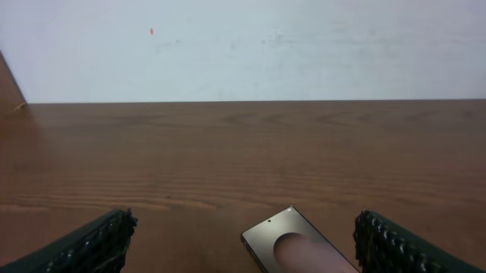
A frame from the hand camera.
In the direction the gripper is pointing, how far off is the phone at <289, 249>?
109 mm
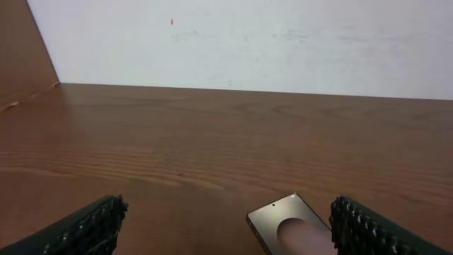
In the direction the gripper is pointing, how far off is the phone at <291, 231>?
108 mm
